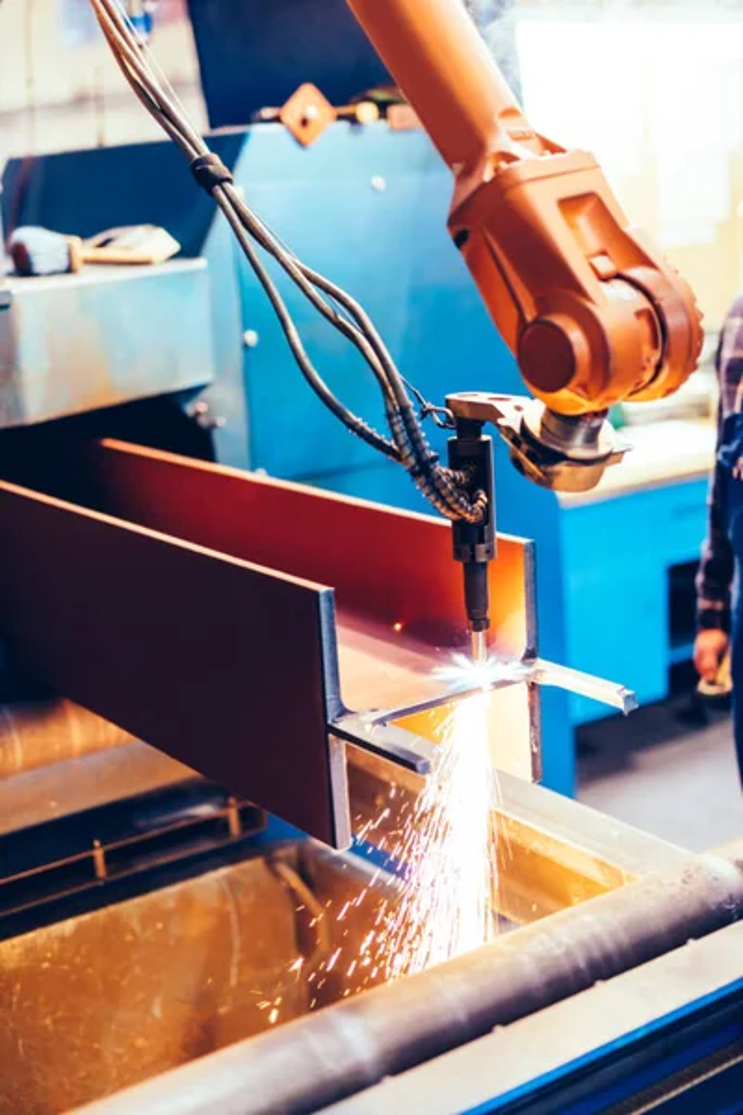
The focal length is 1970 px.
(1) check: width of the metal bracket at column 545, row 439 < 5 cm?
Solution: No.
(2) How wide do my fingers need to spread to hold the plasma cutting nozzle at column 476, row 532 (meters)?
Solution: 0.051 m.
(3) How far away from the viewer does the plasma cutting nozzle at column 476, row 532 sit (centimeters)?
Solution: 246.7 cm.
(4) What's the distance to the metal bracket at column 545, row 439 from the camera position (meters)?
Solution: 2.296 m.
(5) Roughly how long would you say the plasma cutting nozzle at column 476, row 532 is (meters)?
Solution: 0.299 m.
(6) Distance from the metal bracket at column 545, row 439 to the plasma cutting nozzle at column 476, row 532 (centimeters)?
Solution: 21.3 cm.
